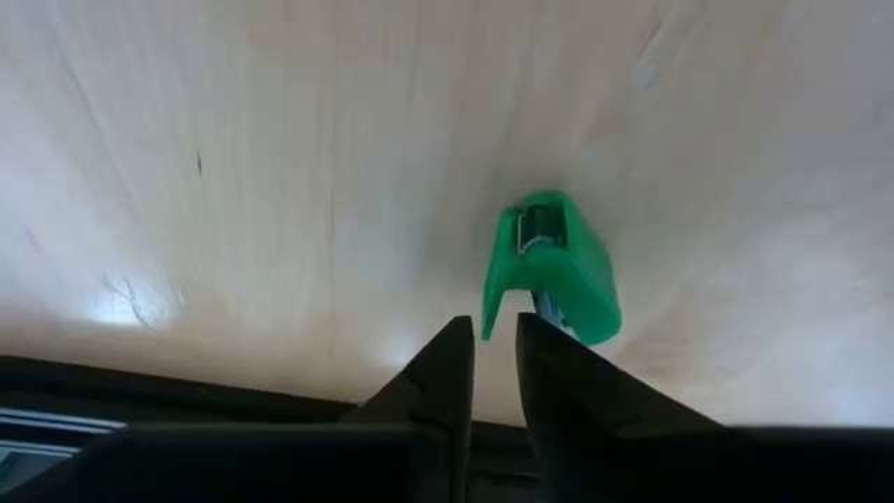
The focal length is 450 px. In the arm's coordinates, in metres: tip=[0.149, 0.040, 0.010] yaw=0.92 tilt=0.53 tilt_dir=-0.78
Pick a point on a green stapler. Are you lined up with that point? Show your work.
Green stapler: pixel (551, 266)
Where the gripper would land: (494, 272)
Offset right in the image ≈ 0.010 m
Offset up in the image ≈ 0.021 m
Image right, in the arm's axes = (cos(yaw), sin(yaw)) = (cos(0.92), sin(0.92)) = (0.606, 0.796)
Image up, in the arm's axes = (-sin(yaw), cos(yaw)) = (-0.796, 0.606)
Move = offset right · image right + offset up · image up = 0.010 · (0.606, 0.796) + 0.021 · (-0.796, 0.606) = (-0.011, 0.021) m
Goal = tip + move = (0.149, 0.040) + (-0.011, 0.021) = (0.138, 0.061) m
Length of the move = √((-0.011)² + 0.021²) = 0.024 m
Lined up (within 0.02 m)? 0.024 ≥ 0.02, so no
